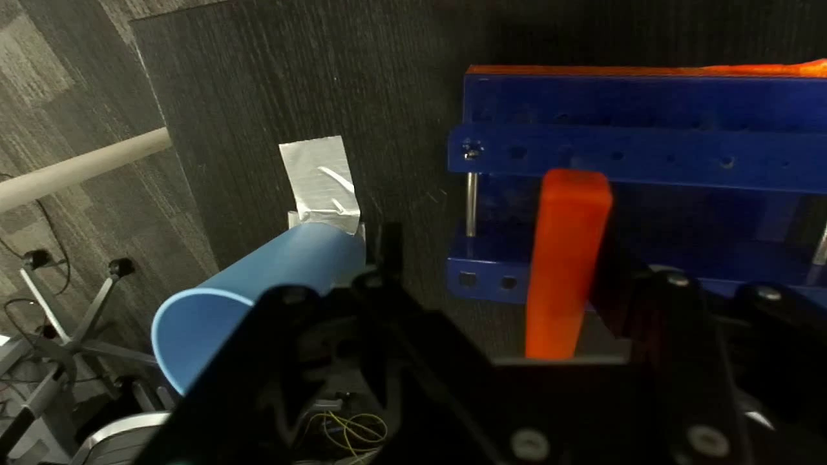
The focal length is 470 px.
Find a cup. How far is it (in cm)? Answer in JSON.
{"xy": [310, 258], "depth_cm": 28.1}
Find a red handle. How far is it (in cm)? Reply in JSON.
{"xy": [568, 258], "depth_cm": 15.4}
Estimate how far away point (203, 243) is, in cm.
168.1
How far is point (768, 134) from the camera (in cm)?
19.6
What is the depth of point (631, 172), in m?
0.212
